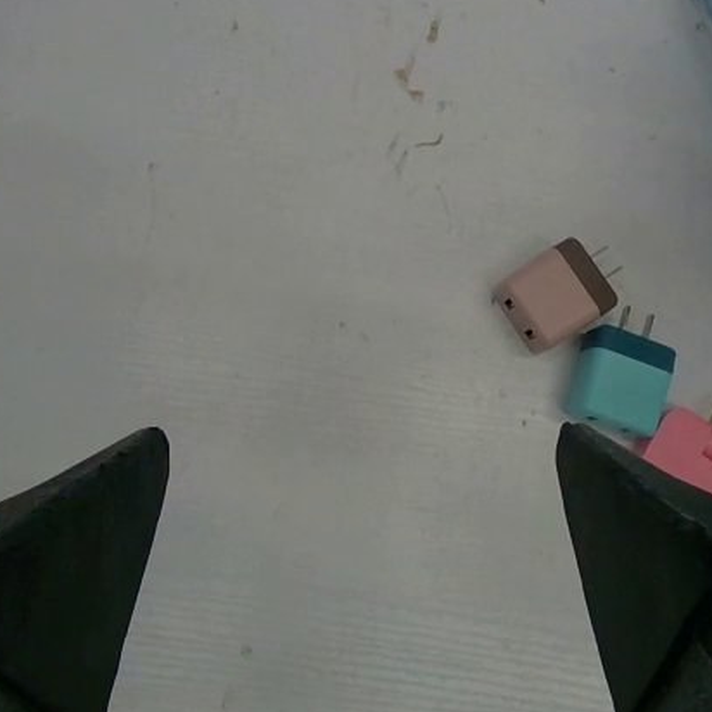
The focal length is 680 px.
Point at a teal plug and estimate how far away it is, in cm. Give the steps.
Pixel: (623, 370)
Opposite edges: (579, 357), (669, 382)
Size in pixels = sqrt((669 - 579)**2 + (382 - 357)**2) = 93 px
Real size ~ 4.4 cm
Distance = focal length * real size / size in pixels = 680 * 4.4 / 93 = 32.2 cm
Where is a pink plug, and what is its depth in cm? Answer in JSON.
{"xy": [688, 448], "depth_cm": 32.3}
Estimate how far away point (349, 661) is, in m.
0.299
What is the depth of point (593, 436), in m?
0.131
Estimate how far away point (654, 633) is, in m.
0.096
